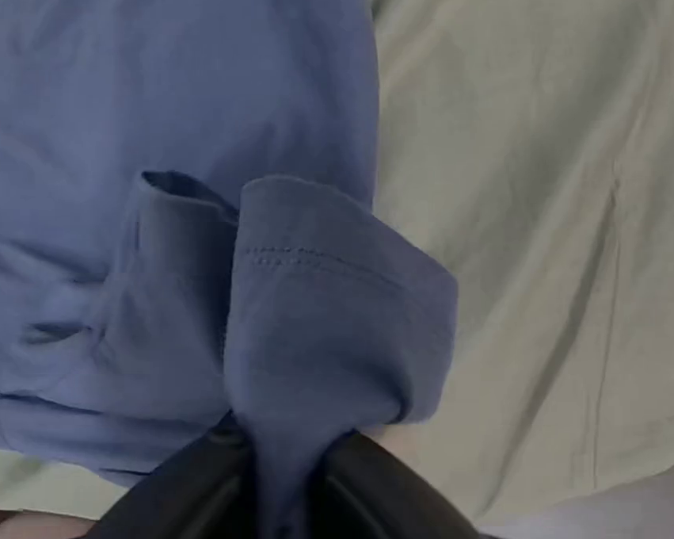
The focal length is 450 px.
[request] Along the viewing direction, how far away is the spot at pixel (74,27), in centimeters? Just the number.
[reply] 21.2
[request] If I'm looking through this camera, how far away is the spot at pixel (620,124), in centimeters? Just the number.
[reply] 15.6
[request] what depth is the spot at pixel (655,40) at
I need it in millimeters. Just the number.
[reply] 161
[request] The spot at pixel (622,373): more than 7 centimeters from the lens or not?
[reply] Yes.
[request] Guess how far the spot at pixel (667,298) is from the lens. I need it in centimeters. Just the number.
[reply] 13.9
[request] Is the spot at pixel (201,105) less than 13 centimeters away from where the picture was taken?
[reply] No.
